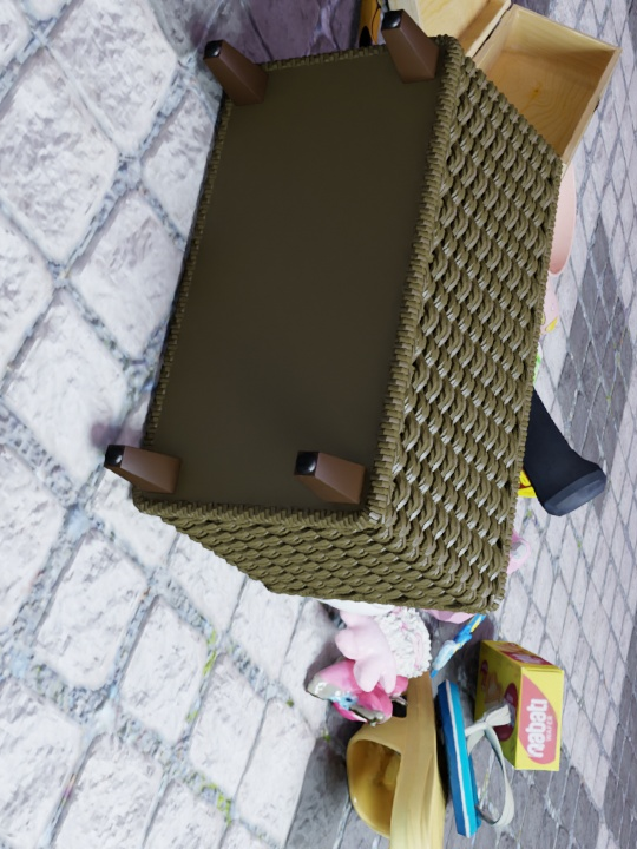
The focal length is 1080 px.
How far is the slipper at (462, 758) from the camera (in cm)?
95.1
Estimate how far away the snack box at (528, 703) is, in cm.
105.3
